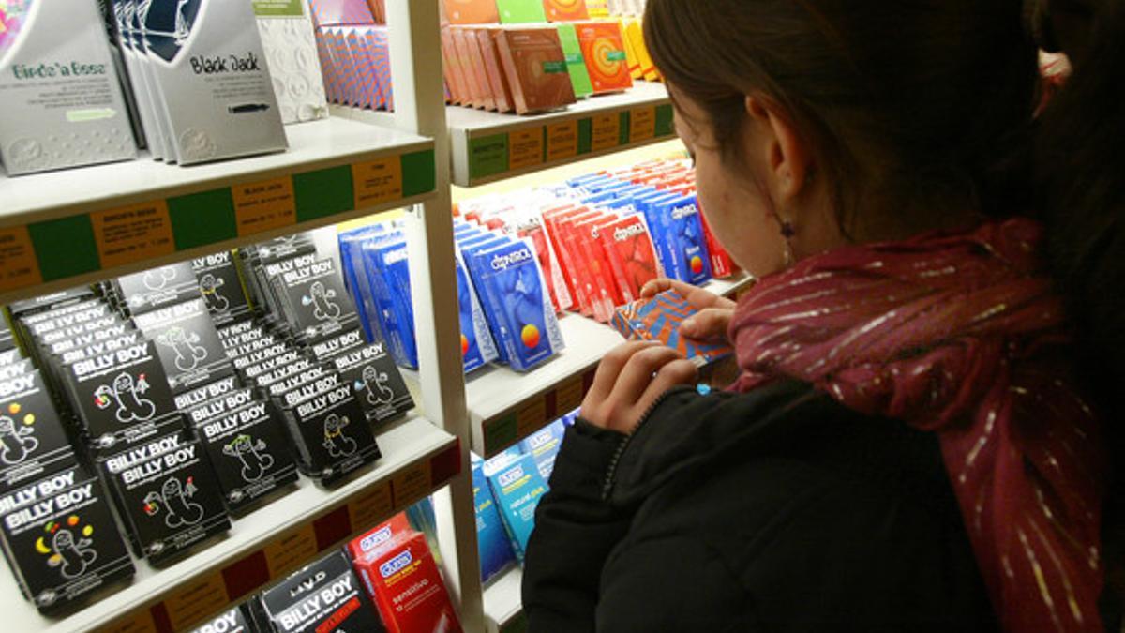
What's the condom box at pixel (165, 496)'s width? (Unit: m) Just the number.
0.077
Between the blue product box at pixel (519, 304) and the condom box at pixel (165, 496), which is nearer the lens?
condom box
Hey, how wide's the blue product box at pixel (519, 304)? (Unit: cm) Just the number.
6.4
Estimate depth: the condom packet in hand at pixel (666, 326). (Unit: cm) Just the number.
73.8
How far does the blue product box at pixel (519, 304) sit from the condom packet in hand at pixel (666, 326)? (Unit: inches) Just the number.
9.7
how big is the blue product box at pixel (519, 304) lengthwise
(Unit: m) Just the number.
0.125
